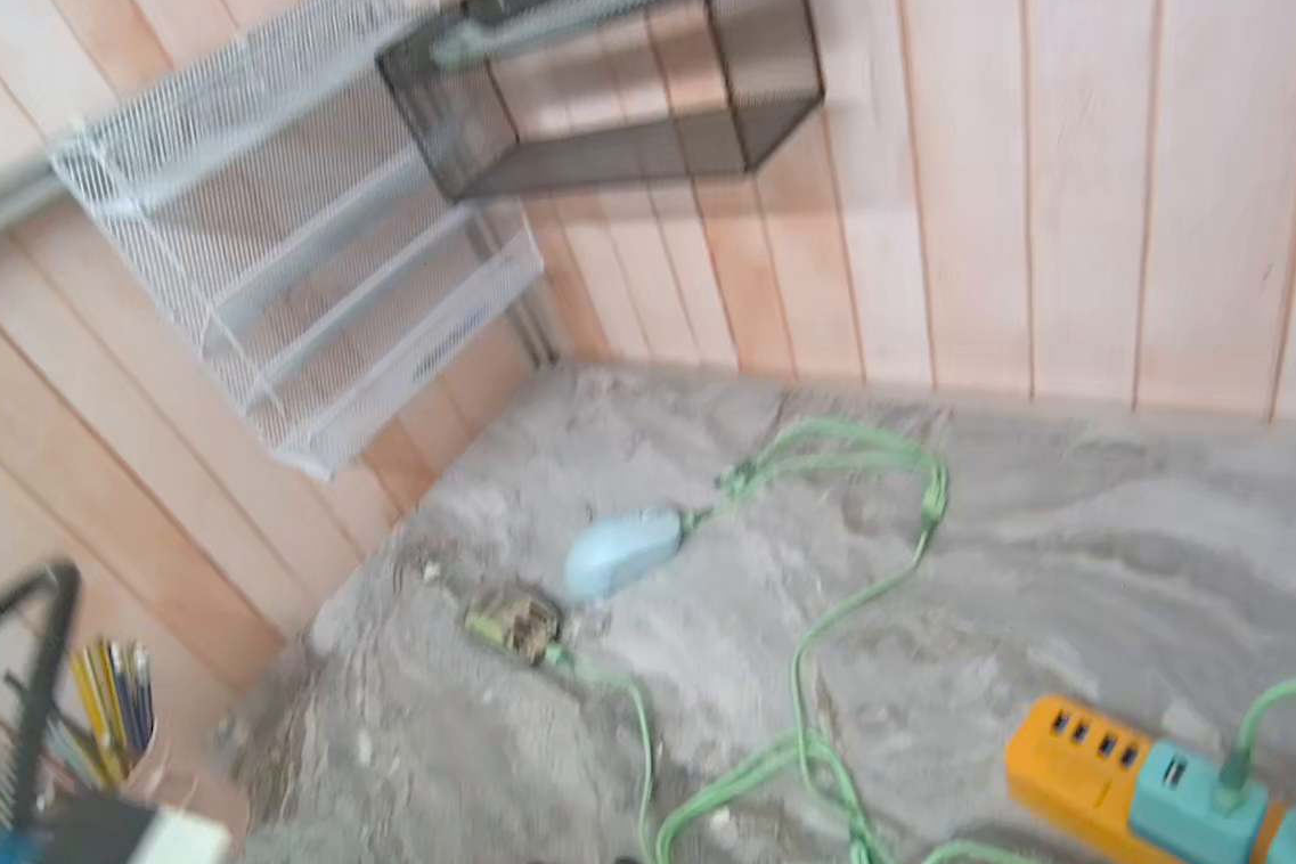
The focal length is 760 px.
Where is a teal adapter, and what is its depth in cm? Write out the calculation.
Pixel: (1180, 820)
Opposite edges: (1176, 855), (1216, 772)
Span in pixels = √((1216 − 1176)² + (855 − 772)²) = 92 px
Real span ≈ 4.1 cm
Depth = focal length × real span / span in pixels = 760 × 4.1 / 92 = 33.9 cm
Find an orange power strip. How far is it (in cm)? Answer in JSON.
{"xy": [1074, 782], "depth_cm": 38.3}
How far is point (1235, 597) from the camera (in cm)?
44.4
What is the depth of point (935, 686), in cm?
47.9
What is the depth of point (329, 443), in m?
0.71
